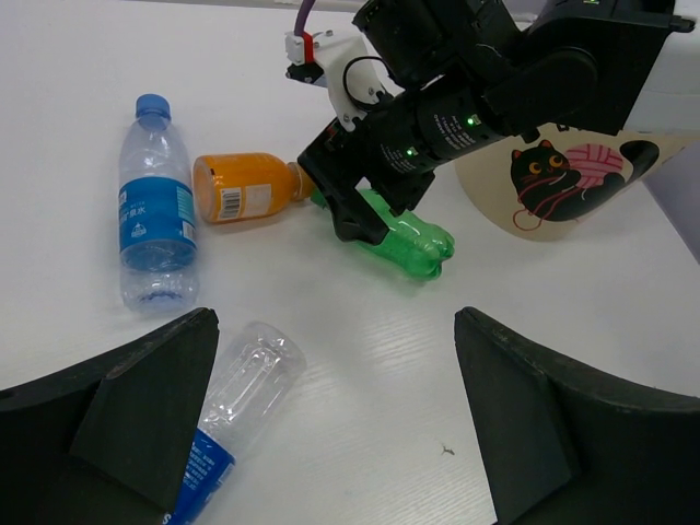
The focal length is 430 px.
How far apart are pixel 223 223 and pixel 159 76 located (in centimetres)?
21.3

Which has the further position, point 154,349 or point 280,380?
point 280,380

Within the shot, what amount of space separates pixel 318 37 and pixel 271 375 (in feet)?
0.926

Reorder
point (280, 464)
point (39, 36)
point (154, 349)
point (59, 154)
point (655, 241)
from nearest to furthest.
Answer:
point (154, 349)
point (280, 464)
point (59, 154)
point (39, 36)
point (655, 241)

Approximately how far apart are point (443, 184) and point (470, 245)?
0.303 feet

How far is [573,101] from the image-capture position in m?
0.225

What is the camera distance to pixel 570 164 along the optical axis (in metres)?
0.444

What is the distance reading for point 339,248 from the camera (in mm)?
468

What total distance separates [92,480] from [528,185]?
19.55 inches

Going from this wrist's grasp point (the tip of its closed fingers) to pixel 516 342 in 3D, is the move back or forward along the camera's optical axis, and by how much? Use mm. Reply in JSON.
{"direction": "back", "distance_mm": 42}

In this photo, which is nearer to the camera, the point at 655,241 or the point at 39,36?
the point at 39,36

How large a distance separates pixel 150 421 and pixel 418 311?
379 mm

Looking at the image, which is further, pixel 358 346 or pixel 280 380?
pixel 358 346

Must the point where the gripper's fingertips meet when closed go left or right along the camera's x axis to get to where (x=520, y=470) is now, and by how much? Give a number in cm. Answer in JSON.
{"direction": "right", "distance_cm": 4.3}

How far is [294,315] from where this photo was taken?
42.0 centimetres

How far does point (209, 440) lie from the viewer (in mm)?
299

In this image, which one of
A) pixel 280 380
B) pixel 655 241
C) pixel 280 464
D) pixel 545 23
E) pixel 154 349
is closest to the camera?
pixel 154 349

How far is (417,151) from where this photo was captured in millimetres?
302

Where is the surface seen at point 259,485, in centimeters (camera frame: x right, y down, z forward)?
(-7.6, 17.6, 34.6)

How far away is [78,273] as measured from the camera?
0.376 metres

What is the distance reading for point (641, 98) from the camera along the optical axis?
8.50 inches

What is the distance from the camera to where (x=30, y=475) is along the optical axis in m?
0.065

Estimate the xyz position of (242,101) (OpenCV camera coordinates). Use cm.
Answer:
(-13.6, -20.4, 52.0)

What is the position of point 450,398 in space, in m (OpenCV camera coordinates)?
(0.097, 0.131, 0.430)

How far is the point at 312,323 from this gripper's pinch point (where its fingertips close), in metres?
0.277

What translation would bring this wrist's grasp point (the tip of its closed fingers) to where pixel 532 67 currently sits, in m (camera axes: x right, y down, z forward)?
(0.099, -0.121, 0.072)

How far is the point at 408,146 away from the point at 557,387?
24.8 centimetres
